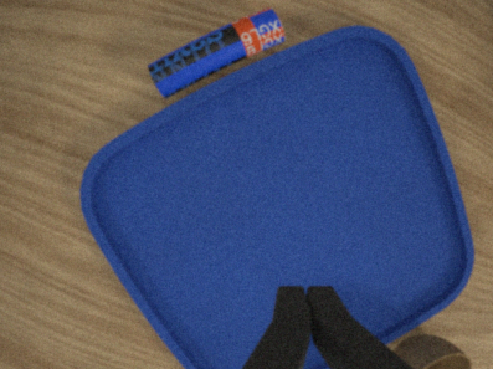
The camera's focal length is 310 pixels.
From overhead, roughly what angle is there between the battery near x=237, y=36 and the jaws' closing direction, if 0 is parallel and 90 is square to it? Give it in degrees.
28

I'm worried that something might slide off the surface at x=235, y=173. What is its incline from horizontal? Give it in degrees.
0

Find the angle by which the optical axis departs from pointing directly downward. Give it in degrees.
7

